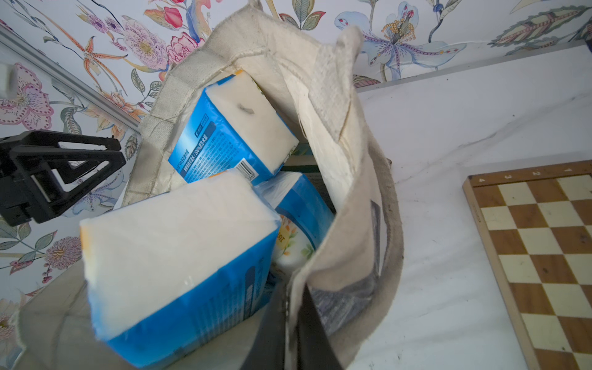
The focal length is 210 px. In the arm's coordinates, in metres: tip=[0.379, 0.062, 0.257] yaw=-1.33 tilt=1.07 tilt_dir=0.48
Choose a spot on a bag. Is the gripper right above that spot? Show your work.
Bag: at (299, 70)
Going straight down, the gripper lands at: (362, 310)
Error right in the image ≈ 0.014 m (measured in the arm's xy plane; from this camera angle, the point appears left of the landing spot)
Error up in the image ≈ 0.127 m
Image right, in the arm's axes = (cos(yaw), sin(yaw)) = (cos(-1.33), sin(-1.33)) = (0.238, -0.971)
Image up, in the arm's axes = (-sin(yaw), cos(yaw)) = (0.971, 0.238)
Move = error right × image right + error up × image up = 0.014 × (0.238, -0.971) + 0.127 × (0.971, 0.238) = (0.127, 0.017) m
Goal = tip + move = (0.379, 0.062) + (0.127, 0.017) = (0.506, 0.079) m
Length of the move = √(0.127² + 0.017²) = 0.128 m
Lined up (within 0.02 m)? 0.128 ≥ 0.02, so no
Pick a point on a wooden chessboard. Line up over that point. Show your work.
Wooden chessboard: at (531, 206)
Going straight down, the gripper lands at: (362, 310)
Error right in the image ≈ 0.206 m
Error up in the image ≈ 0.094 m
Image right, in the arm's axes = (cos(yaw), sin(yaw)) = (cos(-1.33), sin(-1.33)) = (0.238, -0.971)
Image up, in the arm's axes = (-sin(yaw), cos(yaw)) = (0.971, 0.238)
Move = error right × image right + error up × image up = 0.206 × (0.238, -0.971) + 0.094 × (0.971, 0.238) = (0.140, -0.178) m
Goal = tip + move = (0.379, 0.062) + (0.140, -0.178) = (0.519, -0.116) m
Length of the move = √(0.140² + (-0.178)²) = 0.226 m
Lined up already (within 0.02 m)? 0.226 ≥ 0.02, so no
